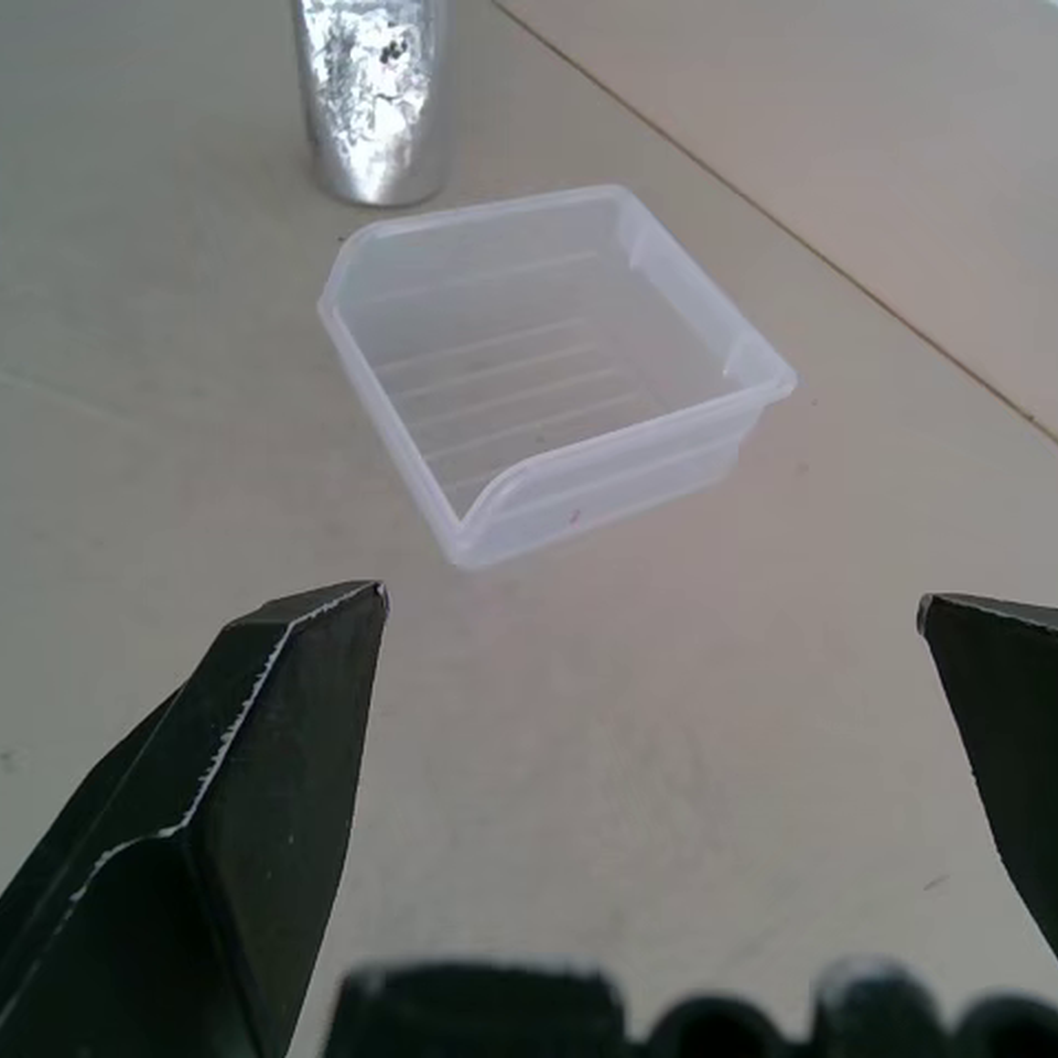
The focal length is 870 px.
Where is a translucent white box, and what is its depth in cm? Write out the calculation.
Location: (556, 375)
Endpoints: (493, 203), (634, 512)
Span in the image = √((634 − 493)² + (512 − 203)²) = 340 px
True span ≈ 11.1 cm
Depth = focal length × true span / span in the image = 870 × 11.1 / 340 = 28.4 cm
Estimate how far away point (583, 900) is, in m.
0.196
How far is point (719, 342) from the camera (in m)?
0.304
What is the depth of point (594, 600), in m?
0.245
